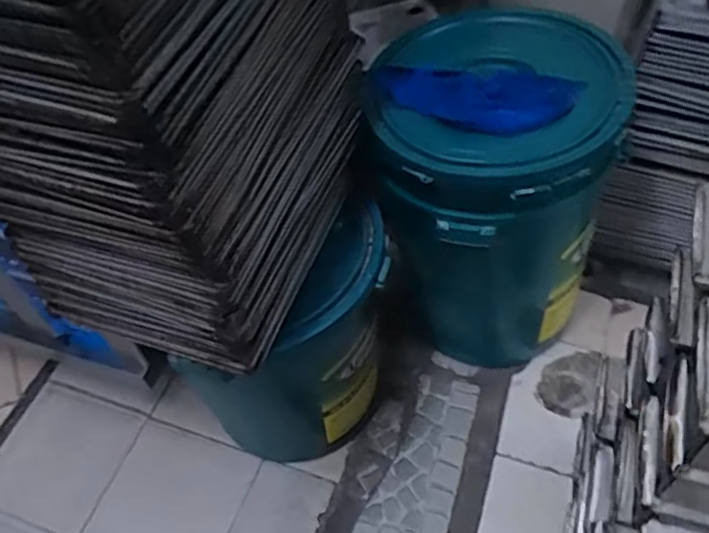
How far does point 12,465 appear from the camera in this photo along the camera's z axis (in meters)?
1.56

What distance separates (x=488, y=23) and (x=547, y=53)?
0.12 m

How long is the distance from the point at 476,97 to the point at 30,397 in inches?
51.74

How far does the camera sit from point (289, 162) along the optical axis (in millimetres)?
886

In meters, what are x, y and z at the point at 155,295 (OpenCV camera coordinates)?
(-0.261, 0.038, 0.852)

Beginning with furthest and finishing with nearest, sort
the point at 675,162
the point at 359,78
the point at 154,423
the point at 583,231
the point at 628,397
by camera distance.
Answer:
the point at 154,423 > the point at 675,162 > the point at 583,231 > the point at 359,78 > the point at 628,397

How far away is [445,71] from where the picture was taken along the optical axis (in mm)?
1117

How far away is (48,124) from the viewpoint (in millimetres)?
625

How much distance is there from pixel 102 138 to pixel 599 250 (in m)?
1.21

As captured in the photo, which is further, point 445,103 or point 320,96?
point 445,103

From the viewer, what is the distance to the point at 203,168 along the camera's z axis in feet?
2.27

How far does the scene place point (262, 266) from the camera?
2.874ft

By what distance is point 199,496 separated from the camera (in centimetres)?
138.2

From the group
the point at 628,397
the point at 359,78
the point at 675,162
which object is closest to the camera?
the point at 628,397

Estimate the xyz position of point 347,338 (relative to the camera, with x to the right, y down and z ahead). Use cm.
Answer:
(-1.2, 12.5, 112.4)

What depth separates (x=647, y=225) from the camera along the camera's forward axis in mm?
1456

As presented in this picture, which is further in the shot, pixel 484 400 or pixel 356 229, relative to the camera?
pixel 484 400

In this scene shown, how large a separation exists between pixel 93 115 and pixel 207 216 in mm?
192

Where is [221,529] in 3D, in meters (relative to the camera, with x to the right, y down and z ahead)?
(-0.276, 0.547, 1.349)

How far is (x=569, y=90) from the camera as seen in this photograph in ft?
3.59

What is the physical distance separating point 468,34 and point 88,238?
76.7cm

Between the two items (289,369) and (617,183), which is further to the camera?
(617,183)

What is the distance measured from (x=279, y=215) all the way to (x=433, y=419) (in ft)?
2.41
